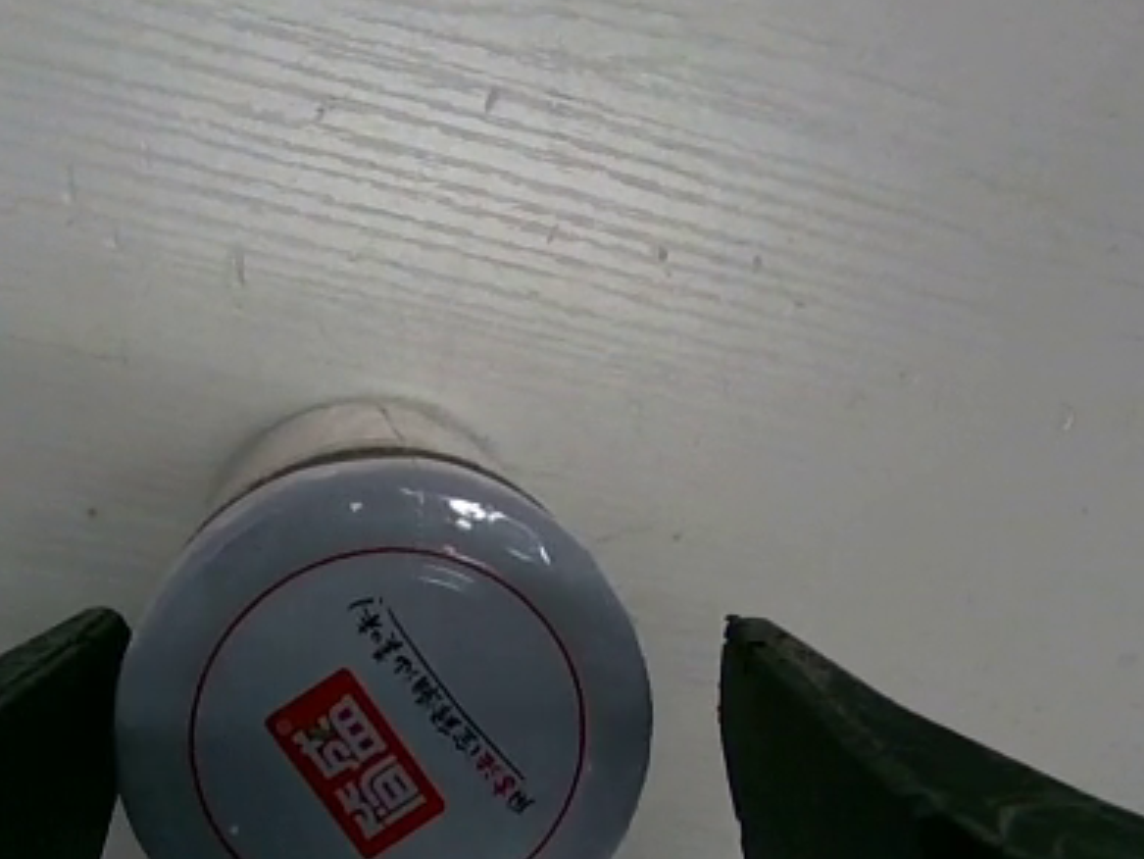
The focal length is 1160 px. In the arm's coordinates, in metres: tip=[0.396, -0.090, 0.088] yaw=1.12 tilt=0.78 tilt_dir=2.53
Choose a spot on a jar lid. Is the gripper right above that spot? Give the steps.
Jar lid: at (383, 719)
Going straight down, the gripper lands at: (421, 641)
Offset right in the image ≈ -0.006 m
Offset up in the image ≈ -0.004 m
Image right, in the arm's axes = (cos(yaw), sin(yaw)) = (cos(1.12), sin(1.12)) = (0.436, 0.900)
Image up, in the arm's axes = (-sin(yaw), cos(yaw)) = (-0.900, 0.436)
Move = offset right × image right + offset up × image up = -0.006 × (0.436, 0.900) + (-0.004) × (-0.900, 0.436) = (0.001, -0.007) m
Target = tip + move = (0.396, -0.090) + (0.001, -0.007) = (0.397, -0.097) m
Distance to move = √(0.001² + (-0.007)²) = 0.007 m
Lined up (within 0.02 m)? 0.007 < 0.02, so yes
